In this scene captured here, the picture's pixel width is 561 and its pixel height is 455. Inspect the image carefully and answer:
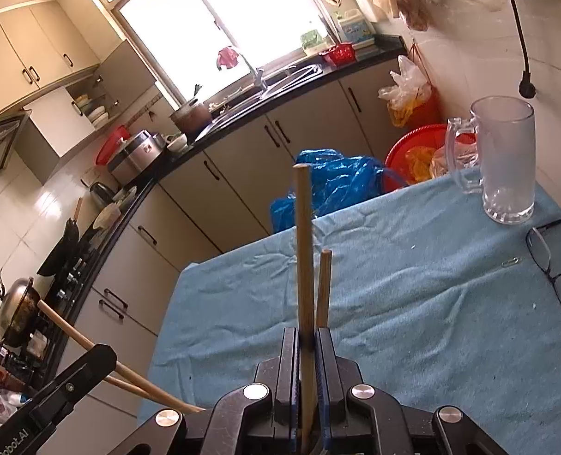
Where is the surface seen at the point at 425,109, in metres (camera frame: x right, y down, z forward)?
(0.522, -0.457, 0.896)

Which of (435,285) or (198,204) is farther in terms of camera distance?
(198,204)

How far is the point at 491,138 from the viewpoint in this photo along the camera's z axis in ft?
0.78

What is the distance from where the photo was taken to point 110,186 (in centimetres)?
165.3

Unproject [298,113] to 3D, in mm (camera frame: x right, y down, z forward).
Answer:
(74, -524, 1218)

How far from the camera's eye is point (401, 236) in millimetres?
365

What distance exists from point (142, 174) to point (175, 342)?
1.27 m

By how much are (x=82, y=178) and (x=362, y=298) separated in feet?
6.36

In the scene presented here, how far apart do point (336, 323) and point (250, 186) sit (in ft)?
4.03

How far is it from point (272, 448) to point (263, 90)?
1.69m

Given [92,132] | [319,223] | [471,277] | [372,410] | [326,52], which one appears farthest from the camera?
[92,132]

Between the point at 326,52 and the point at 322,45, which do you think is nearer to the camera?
the point at 326,52

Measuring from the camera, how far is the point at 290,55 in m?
1.53

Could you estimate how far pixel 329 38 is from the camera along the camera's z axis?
1.40m

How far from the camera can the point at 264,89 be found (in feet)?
4.92

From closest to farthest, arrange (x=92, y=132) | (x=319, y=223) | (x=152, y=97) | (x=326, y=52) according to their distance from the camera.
(x=319, y=223)
(x=326, y=52)
(x=92, y=132)
(x=152, y=97)

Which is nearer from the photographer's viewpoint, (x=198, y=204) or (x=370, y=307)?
(x=370, y=307)

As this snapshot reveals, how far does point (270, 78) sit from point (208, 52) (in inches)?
19.52

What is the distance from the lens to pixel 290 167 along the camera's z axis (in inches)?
54.95

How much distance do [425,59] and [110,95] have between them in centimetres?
193.5

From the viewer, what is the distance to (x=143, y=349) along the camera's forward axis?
1018 mm

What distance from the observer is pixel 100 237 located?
1211 millimetres

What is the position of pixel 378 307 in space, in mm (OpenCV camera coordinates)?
(113, 91, 305)
